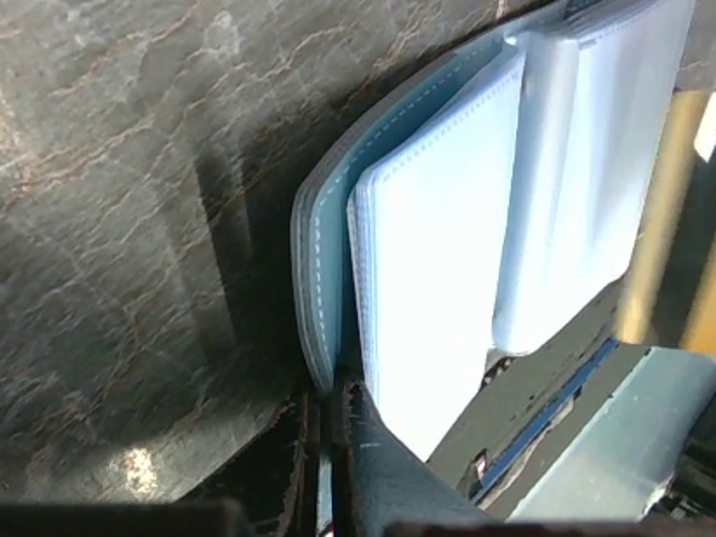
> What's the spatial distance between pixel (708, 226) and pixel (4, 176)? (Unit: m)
~0.156 m
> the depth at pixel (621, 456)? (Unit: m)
About 0.490 m.
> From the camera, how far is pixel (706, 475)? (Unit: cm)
Pixel (706, 475) sits about 76.9 cm away.
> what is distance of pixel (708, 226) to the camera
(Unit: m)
Pixel (708, 226) sits about 0.169 m away.
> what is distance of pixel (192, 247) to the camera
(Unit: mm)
I'd say 110 mm.
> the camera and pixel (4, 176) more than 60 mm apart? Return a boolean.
True
